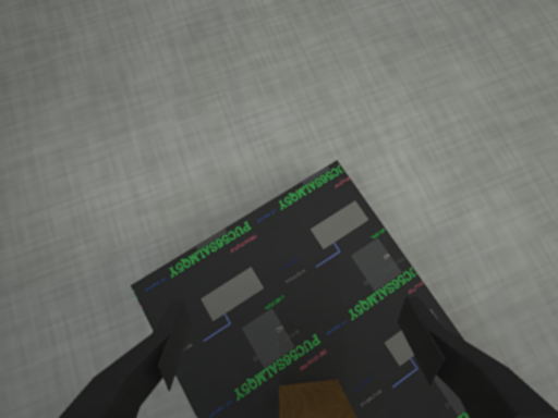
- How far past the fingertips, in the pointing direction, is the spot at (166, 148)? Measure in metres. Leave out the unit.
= 0.12
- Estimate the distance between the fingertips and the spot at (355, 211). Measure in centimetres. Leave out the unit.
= 8
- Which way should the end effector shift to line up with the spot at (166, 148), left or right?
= left
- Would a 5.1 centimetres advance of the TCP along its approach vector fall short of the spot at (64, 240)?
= yes
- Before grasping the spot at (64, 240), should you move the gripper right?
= no
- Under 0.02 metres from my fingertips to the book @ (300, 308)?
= no
